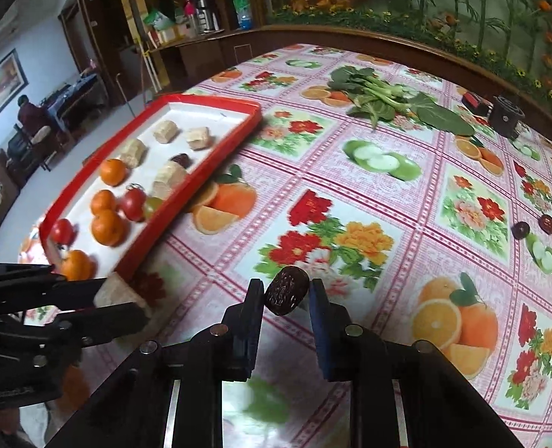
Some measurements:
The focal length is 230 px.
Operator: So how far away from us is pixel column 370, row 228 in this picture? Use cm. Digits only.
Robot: 17.7
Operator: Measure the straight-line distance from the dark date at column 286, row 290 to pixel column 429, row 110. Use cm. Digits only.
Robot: 33.7
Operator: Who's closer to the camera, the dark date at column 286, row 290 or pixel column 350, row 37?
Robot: dark date at column 286, row 290
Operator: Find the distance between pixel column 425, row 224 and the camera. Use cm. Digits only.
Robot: 17.2
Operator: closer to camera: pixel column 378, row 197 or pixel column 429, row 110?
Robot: pixel column 378, row 197
